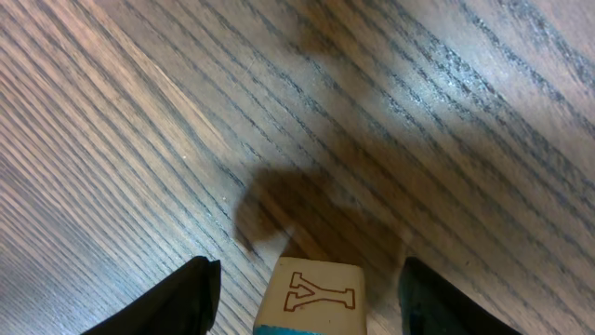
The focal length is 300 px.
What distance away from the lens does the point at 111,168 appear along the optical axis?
0.107 metres

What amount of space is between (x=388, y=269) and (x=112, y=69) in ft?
0.363

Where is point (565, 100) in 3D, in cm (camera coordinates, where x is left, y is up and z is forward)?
(-7.0, 1.8, 7.8)

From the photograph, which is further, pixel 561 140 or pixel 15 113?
pixel 15 113

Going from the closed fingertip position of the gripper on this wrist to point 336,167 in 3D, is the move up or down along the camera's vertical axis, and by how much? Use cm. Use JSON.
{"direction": "up", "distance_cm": 3.4}

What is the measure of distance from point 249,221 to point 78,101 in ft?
0.229

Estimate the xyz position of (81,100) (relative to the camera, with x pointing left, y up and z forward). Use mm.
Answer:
(73, 22, 100)

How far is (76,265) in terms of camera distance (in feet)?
0.409

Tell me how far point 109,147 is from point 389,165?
0.094 metres

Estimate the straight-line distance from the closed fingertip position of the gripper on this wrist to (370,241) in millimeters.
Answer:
27

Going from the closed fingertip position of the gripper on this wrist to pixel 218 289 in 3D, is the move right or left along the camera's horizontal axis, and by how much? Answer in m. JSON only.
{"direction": "left", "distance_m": 0.027}

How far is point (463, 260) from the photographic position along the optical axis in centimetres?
9.6

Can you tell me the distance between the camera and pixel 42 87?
10.1 cm

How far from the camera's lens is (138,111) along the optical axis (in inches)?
3.85

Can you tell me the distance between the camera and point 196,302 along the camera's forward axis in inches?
3.36

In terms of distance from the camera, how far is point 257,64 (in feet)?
0.287

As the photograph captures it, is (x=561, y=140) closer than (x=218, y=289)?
Yes

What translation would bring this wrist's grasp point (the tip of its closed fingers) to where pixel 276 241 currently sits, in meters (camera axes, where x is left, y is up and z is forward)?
(0.007, 0.008, 0.010)

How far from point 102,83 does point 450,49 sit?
4.13 inches

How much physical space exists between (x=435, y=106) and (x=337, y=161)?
0.032m

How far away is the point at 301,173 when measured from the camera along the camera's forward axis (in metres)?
0.096

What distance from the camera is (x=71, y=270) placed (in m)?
0.126

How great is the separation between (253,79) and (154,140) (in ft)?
0.131

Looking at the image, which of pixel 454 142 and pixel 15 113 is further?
pixel 15 113

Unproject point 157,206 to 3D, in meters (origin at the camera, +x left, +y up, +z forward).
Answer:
(0.051, -0.014, 0.108)
